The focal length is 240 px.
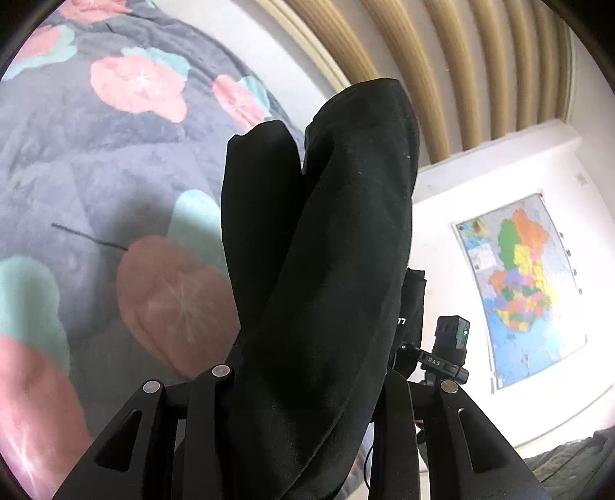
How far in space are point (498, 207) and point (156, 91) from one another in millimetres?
1502

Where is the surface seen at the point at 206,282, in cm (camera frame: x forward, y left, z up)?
(28.8, 12.5, -2.8)

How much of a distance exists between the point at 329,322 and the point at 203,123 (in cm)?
51.3

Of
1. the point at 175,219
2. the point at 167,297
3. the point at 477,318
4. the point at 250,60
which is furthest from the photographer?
the point at 477,318

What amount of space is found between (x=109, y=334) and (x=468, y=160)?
4.654 ft

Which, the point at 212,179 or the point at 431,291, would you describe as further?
the point at 431,291

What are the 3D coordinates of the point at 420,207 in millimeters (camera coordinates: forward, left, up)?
(1093, -603, 276)

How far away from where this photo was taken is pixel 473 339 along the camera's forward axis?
2.935ft

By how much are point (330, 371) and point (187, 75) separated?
0.628 m

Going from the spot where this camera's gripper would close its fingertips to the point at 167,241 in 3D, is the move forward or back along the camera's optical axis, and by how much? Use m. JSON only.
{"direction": "forward", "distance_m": 0.130}

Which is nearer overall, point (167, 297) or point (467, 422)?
point (467, 422)

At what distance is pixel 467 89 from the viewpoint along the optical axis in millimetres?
606

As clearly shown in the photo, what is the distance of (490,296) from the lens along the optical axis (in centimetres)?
89.4

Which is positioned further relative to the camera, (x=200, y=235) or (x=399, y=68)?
(x=399, y=68)

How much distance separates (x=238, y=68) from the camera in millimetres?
543

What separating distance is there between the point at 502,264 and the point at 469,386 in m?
0.633

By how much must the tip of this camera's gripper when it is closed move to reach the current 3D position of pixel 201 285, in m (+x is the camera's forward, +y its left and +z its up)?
(0.149, 0.129, 0.004)

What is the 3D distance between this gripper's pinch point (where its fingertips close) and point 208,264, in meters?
0.222

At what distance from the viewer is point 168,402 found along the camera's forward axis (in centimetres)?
6.4

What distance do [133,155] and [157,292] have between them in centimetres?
21.5

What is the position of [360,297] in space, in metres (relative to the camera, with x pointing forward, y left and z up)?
(0.076, -0.019, -0.012)

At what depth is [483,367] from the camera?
2.712 feet

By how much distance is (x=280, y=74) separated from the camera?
641 millimetres

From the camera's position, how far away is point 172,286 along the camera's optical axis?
0.788 ft

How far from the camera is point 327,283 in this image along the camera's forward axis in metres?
0.075

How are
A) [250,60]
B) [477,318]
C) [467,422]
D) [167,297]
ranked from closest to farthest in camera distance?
[467,422]
[167,297]
[250,60]
[477,318]

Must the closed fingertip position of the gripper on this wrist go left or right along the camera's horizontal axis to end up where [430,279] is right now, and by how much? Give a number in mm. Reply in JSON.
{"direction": "right", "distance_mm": 655}
